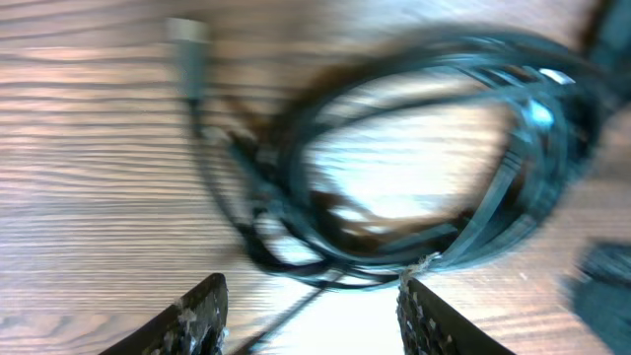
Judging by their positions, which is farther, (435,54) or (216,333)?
(435,54)

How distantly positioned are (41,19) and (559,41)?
194 millimetres

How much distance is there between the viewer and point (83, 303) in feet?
0.668

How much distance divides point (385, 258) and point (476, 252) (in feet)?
0.158

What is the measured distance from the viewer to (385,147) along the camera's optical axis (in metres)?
0.144

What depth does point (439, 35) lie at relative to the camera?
4.72 inches

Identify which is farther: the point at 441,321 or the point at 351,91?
the point at 351,91

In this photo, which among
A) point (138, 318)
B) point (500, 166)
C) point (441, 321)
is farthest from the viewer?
point (138, 318)

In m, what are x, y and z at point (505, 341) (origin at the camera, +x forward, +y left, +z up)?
(0.222, -0.132, -0.114)

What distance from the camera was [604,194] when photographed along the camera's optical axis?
157 millimetres

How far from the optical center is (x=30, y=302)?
0.204 meters

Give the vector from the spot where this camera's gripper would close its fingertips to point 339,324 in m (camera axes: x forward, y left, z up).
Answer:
(0.117, -0.016, -0.064)

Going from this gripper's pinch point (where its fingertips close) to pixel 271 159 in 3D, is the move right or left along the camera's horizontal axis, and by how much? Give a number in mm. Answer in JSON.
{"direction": "left", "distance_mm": 20}

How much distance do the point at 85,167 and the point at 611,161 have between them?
0.810ft

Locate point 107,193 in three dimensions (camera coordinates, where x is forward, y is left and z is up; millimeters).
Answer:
(159, 104, -8)

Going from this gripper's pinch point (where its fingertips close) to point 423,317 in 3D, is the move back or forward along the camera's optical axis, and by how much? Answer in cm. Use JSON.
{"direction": "back", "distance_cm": 2.3}

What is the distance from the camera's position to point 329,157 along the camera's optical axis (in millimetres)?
147

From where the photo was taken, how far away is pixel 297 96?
0.434ft

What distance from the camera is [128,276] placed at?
19.0cm

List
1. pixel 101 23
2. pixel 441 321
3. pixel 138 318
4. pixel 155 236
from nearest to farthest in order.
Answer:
pixel 441 321 → pixel 101 23 → pixel 155 236 → pixel 138 318

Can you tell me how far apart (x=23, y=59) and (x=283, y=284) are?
16.1 centimetres

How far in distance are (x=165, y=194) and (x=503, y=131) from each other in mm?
161

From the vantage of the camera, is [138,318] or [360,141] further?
[138,318]

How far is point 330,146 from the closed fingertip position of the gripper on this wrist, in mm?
69

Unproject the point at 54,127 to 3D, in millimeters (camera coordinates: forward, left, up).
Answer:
(140, 116, 22)

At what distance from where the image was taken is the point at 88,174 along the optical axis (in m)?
0.153

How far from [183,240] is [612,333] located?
0.183 metres
